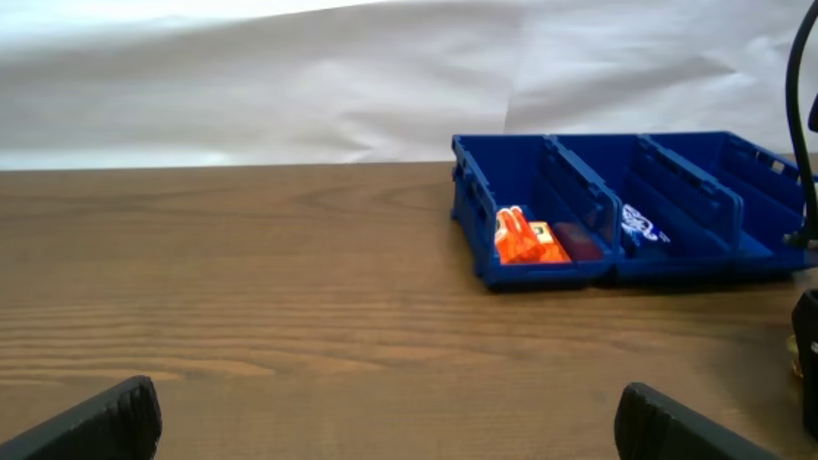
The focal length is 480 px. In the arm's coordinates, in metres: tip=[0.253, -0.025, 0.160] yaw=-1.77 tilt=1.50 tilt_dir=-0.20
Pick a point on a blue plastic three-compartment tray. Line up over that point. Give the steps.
Blue plastic three-compartment tray: at (707, 183)
Where the gripper would land: below the image
Error right in the image ≈ 0.251 m
Error up in the image ≈ 0.306 m
Image right, in the arm's axes = (cos(yaw), sin(yaw)) = (cos(-1.77), sin(-1.77)) = (-0.198, -0.980)
Image up, in the arm's axes = (-sin(yaw), cos(yaw)) = (0.980, -0.198)
Move = error right · image right + error up · image up = 0.251 · (-0.198, -0.980) + 0.306 · (0.980, -0.198) = (0.250, -0.307) m
Goal = tip + move = (0.253, -0.025) + (0.250, -0.307) = (0.503, -0.332) m
Length of the move = √(0.250² + (-0.307)²) = 0.396 m
Lined up already (within 0.02 m)? 0.396 ≥ 0.02, so no
